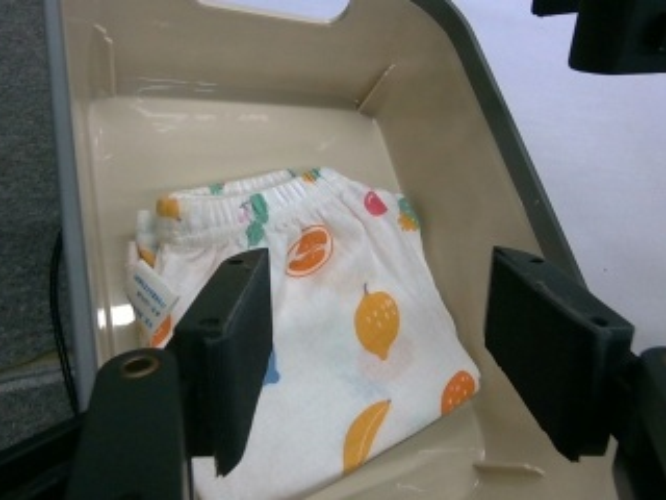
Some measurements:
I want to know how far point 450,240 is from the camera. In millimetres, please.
Approximately 256 millimetres.

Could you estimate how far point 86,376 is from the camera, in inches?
I'd estimate 4.2 inches.

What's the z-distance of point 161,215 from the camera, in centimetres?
It's about 19.4 centimetres away.

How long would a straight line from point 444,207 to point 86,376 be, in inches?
It's about 8.0 inches.

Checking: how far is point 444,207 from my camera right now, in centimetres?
Approximately 25.9 centimetres.

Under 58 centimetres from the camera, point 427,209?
yes

